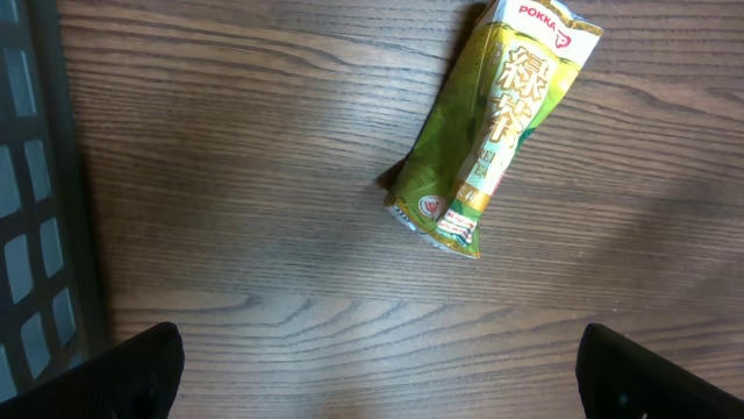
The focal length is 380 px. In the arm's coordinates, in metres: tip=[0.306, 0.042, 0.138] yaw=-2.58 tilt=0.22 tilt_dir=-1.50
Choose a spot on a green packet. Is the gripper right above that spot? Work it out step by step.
Green packet: at (530, 44)
Spot straight below the gripper: (347, 202)
Error right in the image ≈ 0.082 m
Error up in the image ≈ 0.087 m
Image right, in the arm's axes = (cos(yaw), sin(yaw)) = (cos(-2.58), sin(-2.58)) = (-0.846, -0.533)
Image up, in the arm's axes = (-sin(yaw), cos(yaw)) = (0.533, -0.846)
Move = error right × image right + error up × image up = 0.082 × (-0.846, -0.533) + 0.087 × (0.533, -0.846) = (-0.023, -0.117) m
Target = tip + move = (0.306, 0.042) + (-0.023, -0.117) = (0.283, -0.075) m
Length of the move = √((-0.023)² + (-0.117)²) = 0.119 m
Lined up (within 0.02 m)? 0.119 ≥ 0.02, so no
